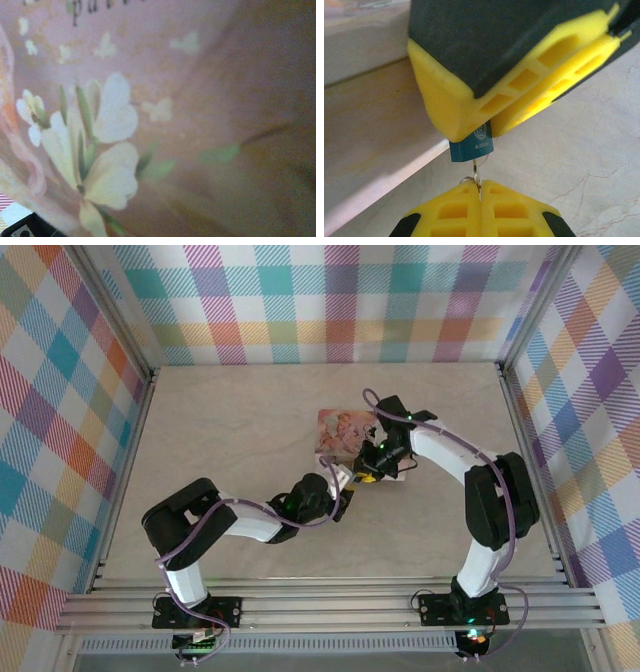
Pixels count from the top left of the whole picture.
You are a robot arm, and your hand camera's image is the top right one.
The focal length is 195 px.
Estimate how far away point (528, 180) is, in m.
0.16
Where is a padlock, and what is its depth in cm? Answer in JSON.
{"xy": [472, 149], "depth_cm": 8.1}
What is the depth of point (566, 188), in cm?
15.7
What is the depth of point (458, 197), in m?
0.07
